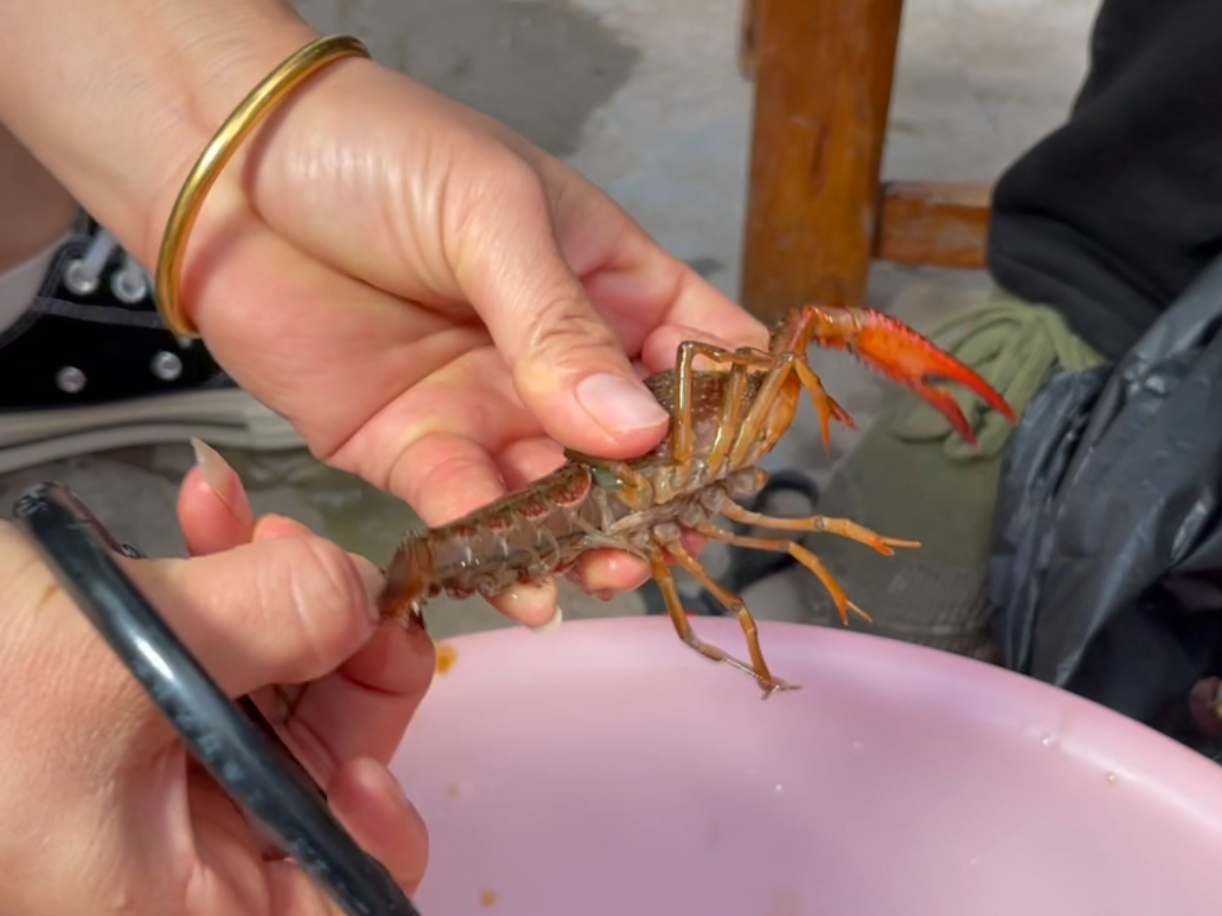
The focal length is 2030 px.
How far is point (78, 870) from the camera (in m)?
0.339
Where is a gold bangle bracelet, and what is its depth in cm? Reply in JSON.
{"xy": [226, 153], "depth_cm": 43.7}
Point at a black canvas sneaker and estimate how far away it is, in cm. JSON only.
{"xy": [22, 380], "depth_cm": 70.7}
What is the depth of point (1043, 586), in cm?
55.5
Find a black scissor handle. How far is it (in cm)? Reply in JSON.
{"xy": [230, 735], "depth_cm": 31.6}
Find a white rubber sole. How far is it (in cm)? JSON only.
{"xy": [36, 437], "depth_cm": 71.7}
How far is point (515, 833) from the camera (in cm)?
48.4
